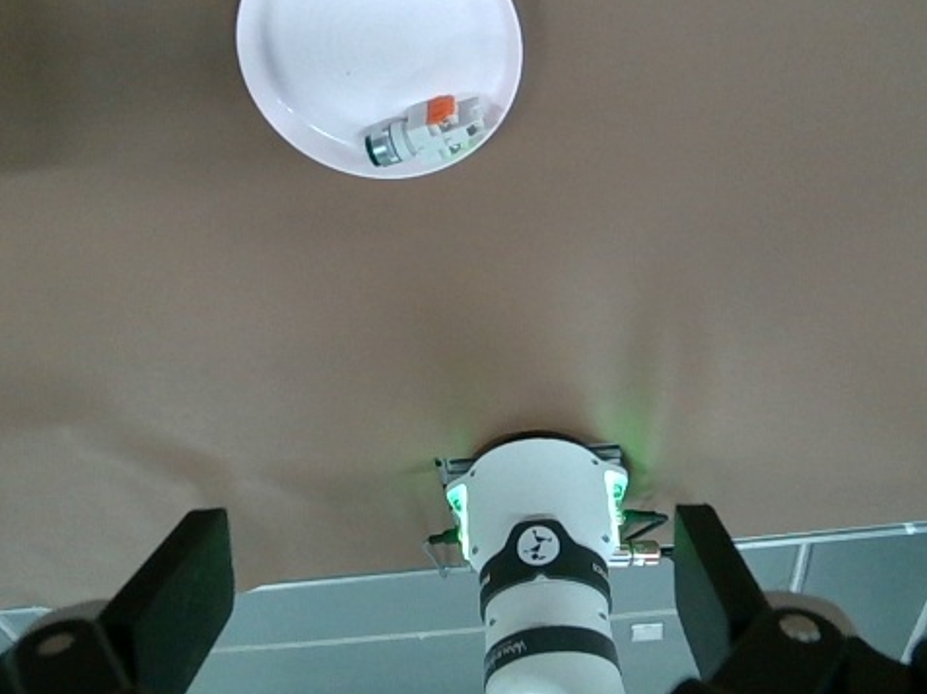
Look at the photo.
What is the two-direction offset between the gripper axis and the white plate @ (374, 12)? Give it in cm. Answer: You'd move 6.8 centimeters left and 17.1 centimeters up.
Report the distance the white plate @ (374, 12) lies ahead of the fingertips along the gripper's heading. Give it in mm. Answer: Close to 344 millimeters.
